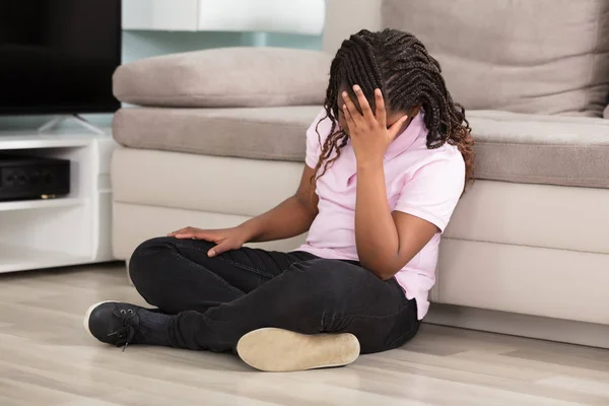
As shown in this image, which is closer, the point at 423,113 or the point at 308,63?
the point at 423,113

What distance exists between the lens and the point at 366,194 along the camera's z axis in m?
2.65

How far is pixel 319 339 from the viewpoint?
268cm

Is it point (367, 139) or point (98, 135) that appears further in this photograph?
point (98, 135)

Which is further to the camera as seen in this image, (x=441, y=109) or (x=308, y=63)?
(x=308, y=63)

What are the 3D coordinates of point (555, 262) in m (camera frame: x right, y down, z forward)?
(0.44, 0.11, 2.94)

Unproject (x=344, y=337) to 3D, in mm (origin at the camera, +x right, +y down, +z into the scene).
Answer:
(65, 218, 2692)

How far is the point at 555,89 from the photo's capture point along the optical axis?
3.92 m

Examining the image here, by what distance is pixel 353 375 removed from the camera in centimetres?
265

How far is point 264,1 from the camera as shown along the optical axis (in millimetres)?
4978

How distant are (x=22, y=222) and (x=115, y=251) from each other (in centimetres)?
44

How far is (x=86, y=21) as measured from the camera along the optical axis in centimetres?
449

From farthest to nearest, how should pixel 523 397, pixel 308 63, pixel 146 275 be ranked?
pixel 308 63 → pixel 146 275 → pixel 523 397

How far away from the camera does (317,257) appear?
297 cm

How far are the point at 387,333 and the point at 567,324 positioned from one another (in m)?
0.46

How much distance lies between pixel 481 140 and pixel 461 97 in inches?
40.4

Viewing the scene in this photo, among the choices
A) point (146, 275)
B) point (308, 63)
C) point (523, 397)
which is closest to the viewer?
point (523, 397)

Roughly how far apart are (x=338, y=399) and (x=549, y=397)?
339mm

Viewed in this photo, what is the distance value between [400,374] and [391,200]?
330 mm

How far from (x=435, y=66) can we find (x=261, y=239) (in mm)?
485

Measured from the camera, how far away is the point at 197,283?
2921 millimetres

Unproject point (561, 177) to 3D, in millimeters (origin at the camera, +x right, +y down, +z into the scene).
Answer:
(449, -45, 2897)

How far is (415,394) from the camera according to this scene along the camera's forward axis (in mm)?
2498
